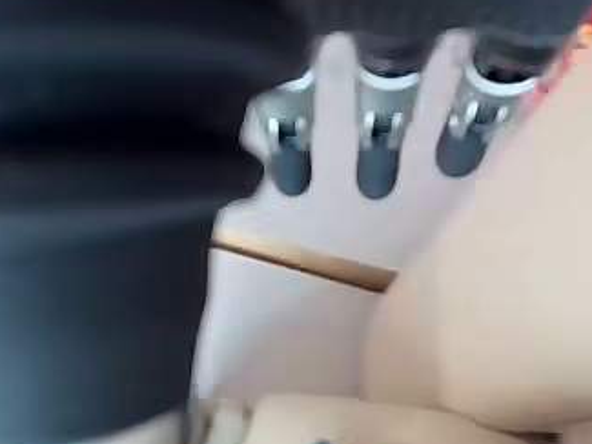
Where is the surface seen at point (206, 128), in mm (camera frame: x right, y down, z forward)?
(-11, -12, 72)

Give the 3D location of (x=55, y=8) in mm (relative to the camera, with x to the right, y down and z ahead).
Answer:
(-24, -21, 60)

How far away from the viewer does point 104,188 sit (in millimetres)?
66

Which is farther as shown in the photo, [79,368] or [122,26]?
[79,368]

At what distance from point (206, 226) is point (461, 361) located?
1.551 feet

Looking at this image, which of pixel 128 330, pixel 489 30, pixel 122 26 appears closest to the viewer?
pixel 122 26

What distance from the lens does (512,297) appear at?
42.7 centimetres

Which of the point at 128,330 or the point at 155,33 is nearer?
the point at 155,33

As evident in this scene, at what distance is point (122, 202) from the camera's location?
0.067 m

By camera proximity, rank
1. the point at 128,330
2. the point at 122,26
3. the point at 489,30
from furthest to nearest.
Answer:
the point at 128,330, the point at 489,30, the point at 122,26

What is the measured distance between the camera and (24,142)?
0.214 feet

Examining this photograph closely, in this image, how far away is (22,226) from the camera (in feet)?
0.215

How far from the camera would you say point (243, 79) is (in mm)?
69

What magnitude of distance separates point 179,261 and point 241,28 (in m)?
0.035

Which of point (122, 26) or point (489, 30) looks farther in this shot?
point (489, 30)

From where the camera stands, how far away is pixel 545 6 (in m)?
0.076

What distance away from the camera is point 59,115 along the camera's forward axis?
6.5cm

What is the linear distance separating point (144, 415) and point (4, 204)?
0.085 m

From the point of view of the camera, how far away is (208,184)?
0.071m

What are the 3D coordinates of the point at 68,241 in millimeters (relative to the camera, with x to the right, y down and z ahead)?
(-29, 3, 71)
